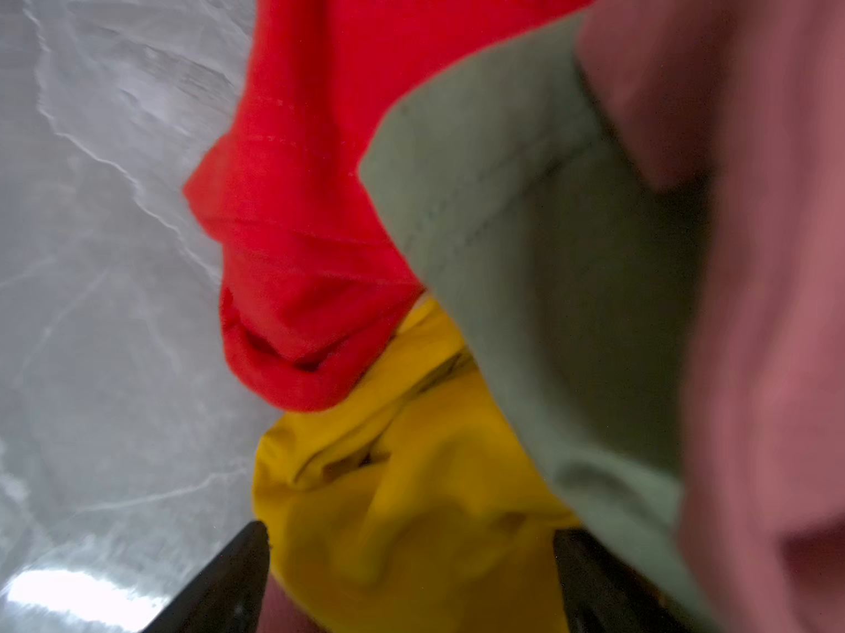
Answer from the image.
Which way should I jog the tool to line it up with the red garment @ column 320, row 285, left or right?
Answer: My answer: left.
For alignment with the red garment @ column 320, row 285, how much vertical motion in the tool frame does the gripper need?
Answer: Just 5.9 cm up.
Tell me the along-axis distance from the gripper's tips to the red garment @ column 320, row 285.
Answer: Around 1.5 cm to go.
